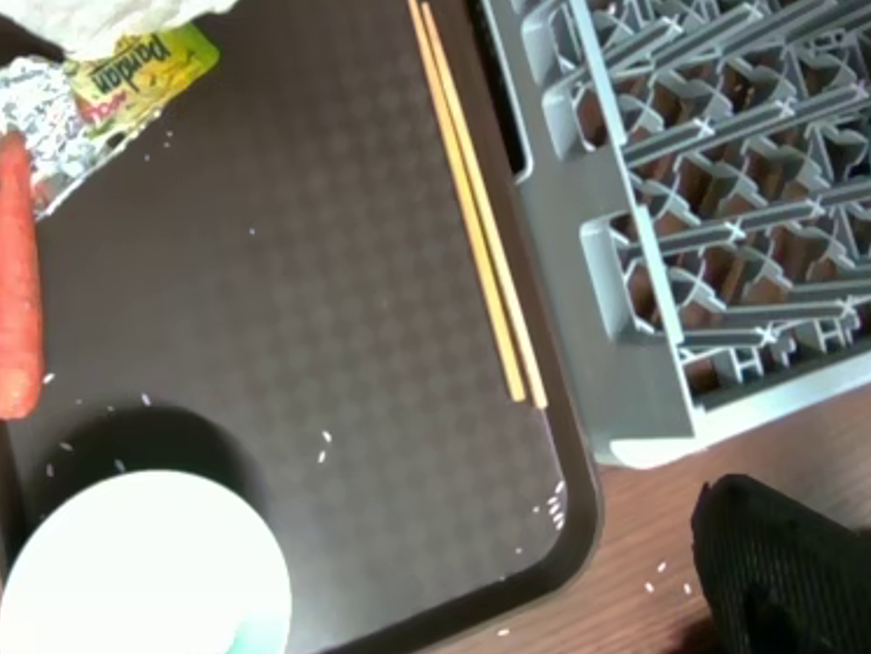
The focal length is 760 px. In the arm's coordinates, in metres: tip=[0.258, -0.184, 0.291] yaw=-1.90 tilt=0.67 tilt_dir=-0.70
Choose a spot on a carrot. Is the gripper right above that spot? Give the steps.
Carrot: pixel (12, 246)
Going straight down, the gripper lands at: (175, 409)
Error right in the picture ~ -0.077 m
Error up in the picture ~ 0.074 m
Picture right, in the arm's axes = (cos(yaw), sin(yaw)) = (cos(-1.90), sin(-1.90)) = (-0.323, -0.946)
Picture up, in the arm's axes = (-sin(yaw), cos(yaw)) = (0.946, -0.323)
Move = error right * picture right + error up * picture up = -0.077 * (-0.323, -0.946) + 0.074 * (0.946, -0.323) = (0.095, 0.049) m
Goal = tip + move = (0.258, -0.184) + (0.095, 0.049) = (0.353, -0.135) m
Distance to move = sqrt(0.095**2 + 0.049**2) = 0.107 m
Lined up (within 0.02 m)? 0.107 >= 0.02, so no
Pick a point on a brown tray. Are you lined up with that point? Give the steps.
Brown tray: pixel (267, 293)
Going straight down, the gripper lands at: (175, 409)
Error right in the picture ~ 0.044 m
Error up in the picture ~ 0.059 m
Picture right, in the arm's axes = (cos(yaw), sin(yaw)) = (cos(-1.90), sin(-1.90)) = (-0.323, -0.946)
Picture up, in the arm's axes = (-sin(yaw), cos(yaw)) = (0.946, -0.323)
Move = error right * picture right + error up * picture up = 0.044 * (-0.323, -0.946) + 0.059 * (0.946, -0.323) = (0.042, -0.061) m
Goal = tip + move = (0.258, -0.184) + (0.042, -0.061) = (0.300, -0.245) m
Distance to move = sqrt(0.042**2 + (-0.061)**2) = 0.074 m
Lined up (within 0.02 m)? 0.074 >= 0.02, so no
